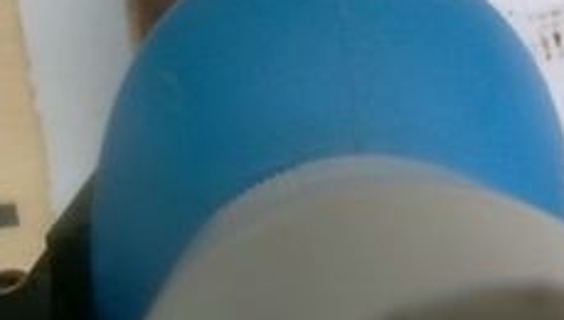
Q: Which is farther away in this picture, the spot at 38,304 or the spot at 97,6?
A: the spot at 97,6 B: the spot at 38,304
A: A
